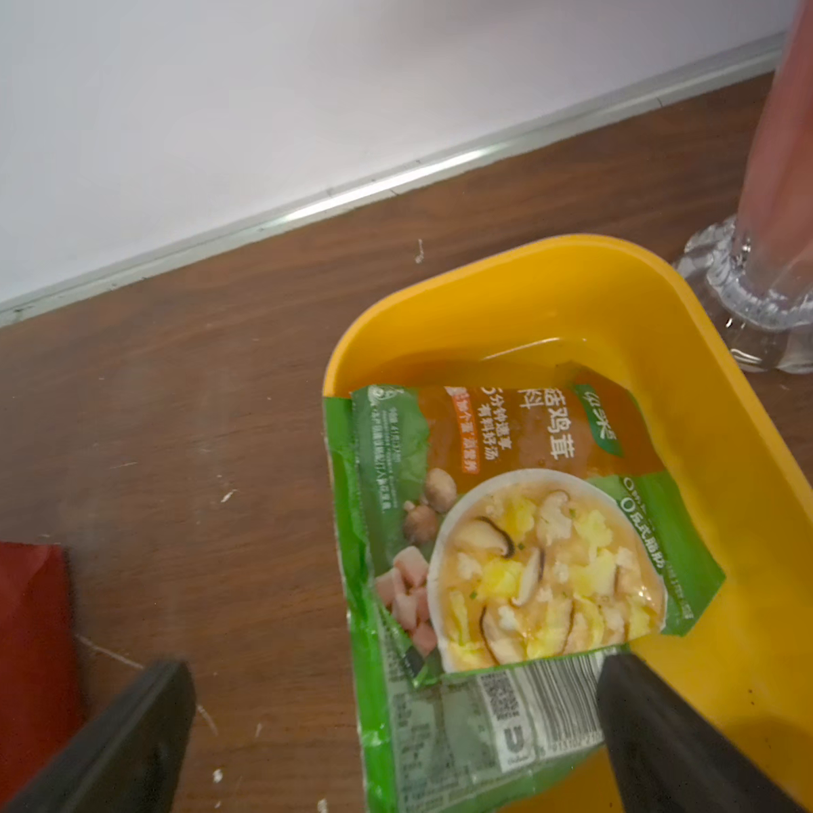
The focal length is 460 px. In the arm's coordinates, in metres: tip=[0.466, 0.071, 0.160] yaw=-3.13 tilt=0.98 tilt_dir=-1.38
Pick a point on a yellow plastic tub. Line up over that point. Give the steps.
Yellow plastic tub: pixel (807, 563)
Where the gripper would land: (429, 668)
Gap right in the image ~ 0.129 m
Gap up in the image ~ 0.031 m
Image right, in the arm's axes = (cos(yaw), sin(yaw)) = (cos(-3.13), sin(-3.13)) = (-1.000, -0.012)
Image up, in the arm's axes = (-sin(yaw), cos(yaw)) = (0.012, -1.000)
Move = gap right * image right + gap up * image up = 0.129 * (-1.000, -0.012) + 0.031 * (0.012, -1.000) = (-0.129, -0.033) m
New position = tip + move = (0.466, 0.071) + (-0.129, -0.033) = (0.337, 0.038) m
Distance to move = sqrt((-0.129)**2 + (-0.033)**2) = 0.133 m
Lined up to begin with (within 0.02 m)? 0.133 >= 0.02, so no
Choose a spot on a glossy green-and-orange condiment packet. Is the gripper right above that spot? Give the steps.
Glossy green-and-orange condiment packet: pixel (517, 536)
Where the gripper would land: (429, 668)
Gap right in the image ~ 0.034 m
Gap up in the image ~ 0.043 m
Image right, in the arm's axes = (cos(yaw), sin(yaw)) = (cos(-3.13), sin(-3.13)) = (-1.000, -0.012)
Image up, in the arm's axes = (-sin(yaw), cos(yaw)) = (0.012, -1.000)
Move = gap right * image right + gap up * image up = 0.034 * (-1.000, -0.012) + 0.043 * (0.012, -1.000) = (-0.033, -0.043) m
New position = tip + move = (0.466, 0.071) + (-0.033, -0.043) = (0.433, 0.028) m
Distance to move = sqrt((-0.033)**2 + (-0.043)**2) = 0.054 m
Lined up (within 0.02 m)? 0.054 >= 0.02, so no
